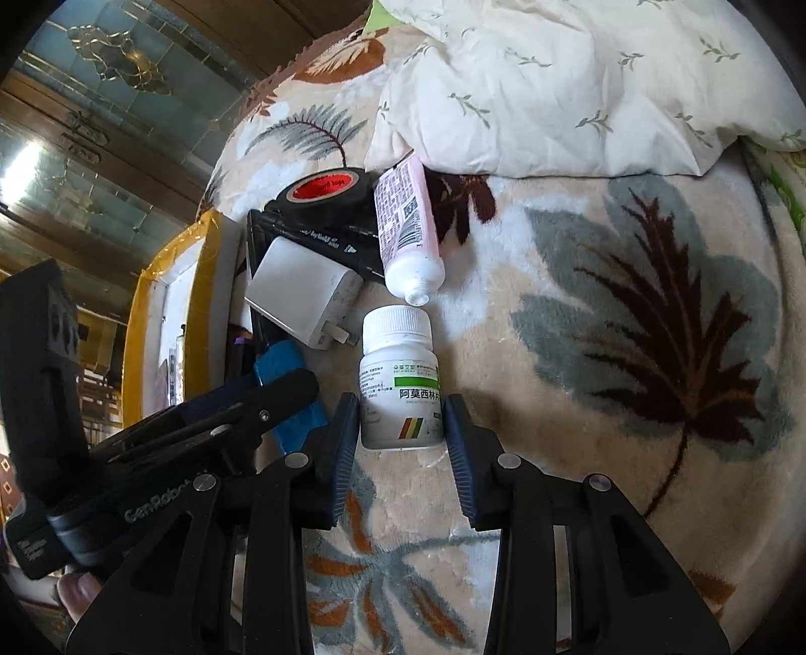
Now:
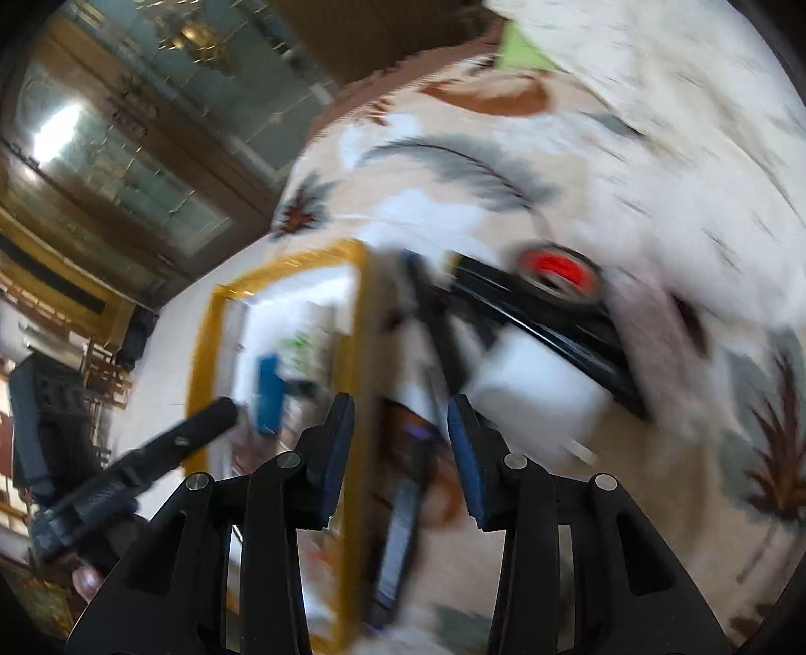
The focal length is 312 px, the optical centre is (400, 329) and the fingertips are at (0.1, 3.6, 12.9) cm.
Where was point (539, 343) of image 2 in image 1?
[296, 246]
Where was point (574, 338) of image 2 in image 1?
[332, 234]
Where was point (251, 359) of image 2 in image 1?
[169, 324]
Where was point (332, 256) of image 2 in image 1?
[201, 226]
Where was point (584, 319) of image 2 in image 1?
[358, 218]
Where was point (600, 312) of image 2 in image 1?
[366, 208]
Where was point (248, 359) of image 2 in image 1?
[166, 325]
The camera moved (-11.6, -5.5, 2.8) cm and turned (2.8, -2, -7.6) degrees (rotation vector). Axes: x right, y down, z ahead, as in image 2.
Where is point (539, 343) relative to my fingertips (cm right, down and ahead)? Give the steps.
In image 1: (296, 246)
Lens distortion: too large to triangulate
Depth by eye ~ 13.7 cm
Right of the camera ~ 6.6 cm
Down from the camera ~ 0.7 cm
From the fingertips = (right, down, depth) - fingertips = (6.6, 0.7, 13.7) - (0.1, 3.6, 12.9) = (6.5, -2.9, 0.8) cm
Between the fingers? no
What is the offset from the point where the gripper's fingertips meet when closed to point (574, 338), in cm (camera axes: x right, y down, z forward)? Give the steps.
In image 1: (332, 234)
Lens distortion: too large to triangulate
Depth by eye ~ 14.1 cm
Right of the camera ~ 8.8 cm
Down from the camera ~ 0.4 cm
From the fingertips = (right, down, depth) - fingertips = (8.8, 0.4, 14.1) - (0.1, 3.6, 12.9) = (8.7, -3.2, 1.2) cm
Between the fingers? no
